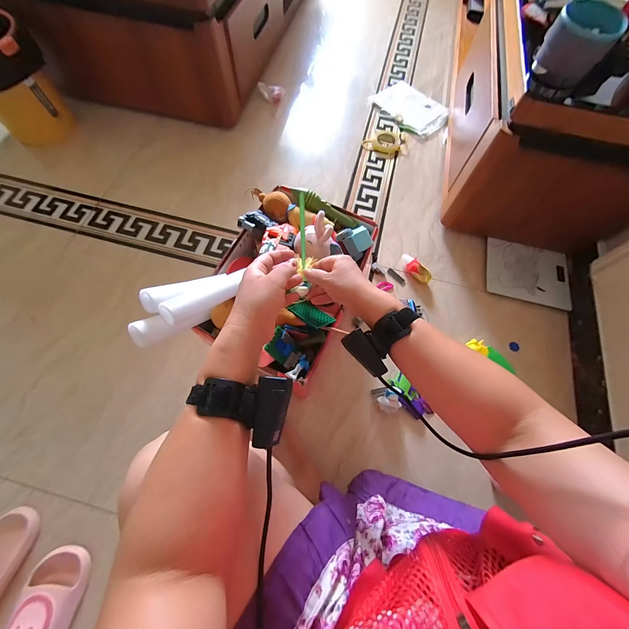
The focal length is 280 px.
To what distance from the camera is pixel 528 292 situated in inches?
34.44

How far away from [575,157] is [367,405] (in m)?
0.870

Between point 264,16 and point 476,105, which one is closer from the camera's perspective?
point 476,105

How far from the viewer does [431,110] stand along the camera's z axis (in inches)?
48.23

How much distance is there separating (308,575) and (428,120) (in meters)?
1.494

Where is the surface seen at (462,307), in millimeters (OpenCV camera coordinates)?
(455, -23, 863)

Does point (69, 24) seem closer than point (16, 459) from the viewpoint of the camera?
No

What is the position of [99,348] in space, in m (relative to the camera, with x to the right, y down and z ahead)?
(-0.570, 0.090, 0.744)

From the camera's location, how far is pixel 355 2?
5.080 feet

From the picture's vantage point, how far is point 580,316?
0.826 m

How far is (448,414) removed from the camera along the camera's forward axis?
12.76 inches

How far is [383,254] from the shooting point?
3.018 feet

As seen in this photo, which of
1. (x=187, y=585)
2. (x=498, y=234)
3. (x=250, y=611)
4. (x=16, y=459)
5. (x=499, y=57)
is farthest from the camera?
(x=498, y=234)

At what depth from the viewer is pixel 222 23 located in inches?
34.74

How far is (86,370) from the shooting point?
71.7 centimetres

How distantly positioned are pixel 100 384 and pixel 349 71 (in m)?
1.917

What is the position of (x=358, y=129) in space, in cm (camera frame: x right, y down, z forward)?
(18.5, -77.9, 118.4)

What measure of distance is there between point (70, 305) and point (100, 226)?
0.289 m

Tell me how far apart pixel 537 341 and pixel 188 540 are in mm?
956

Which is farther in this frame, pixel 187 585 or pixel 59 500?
pixel 59 500

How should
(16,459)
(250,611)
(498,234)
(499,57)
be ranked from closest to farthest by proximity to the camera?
(250,611)
(16,459)
(499,57)
(498,234)

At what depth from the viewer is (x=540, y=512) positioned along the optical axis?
24.4 centimetres

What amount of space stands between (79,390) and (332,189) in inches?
38.09
